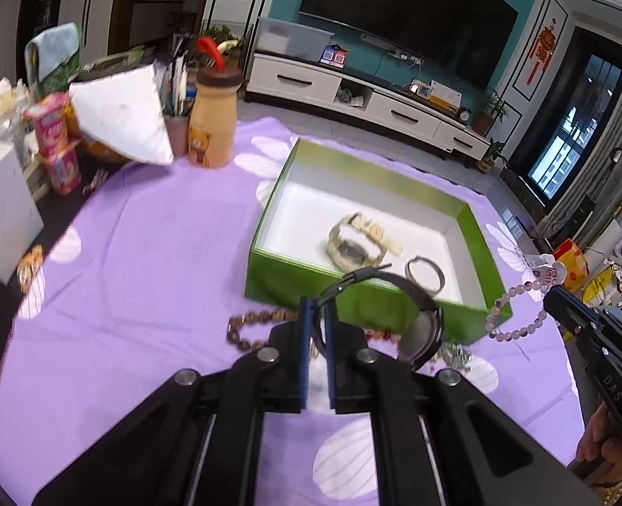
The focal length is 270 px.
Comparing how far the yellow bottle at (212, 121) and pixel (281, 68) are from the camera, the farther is pixel (281, 68).
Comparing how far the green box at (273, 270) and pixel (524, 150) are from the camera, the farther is pixel (524, 150).
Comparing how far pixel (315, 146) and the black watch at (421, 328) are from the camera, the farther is pixel (315, 146).
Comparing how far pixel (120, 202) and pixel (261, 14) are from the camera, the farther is pixel (261, 14).
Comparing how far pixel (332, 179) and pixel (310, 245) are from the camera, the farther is pixel (332, 179).
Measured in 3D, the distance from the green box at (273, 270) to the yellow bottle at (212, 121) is 9.1 inches.
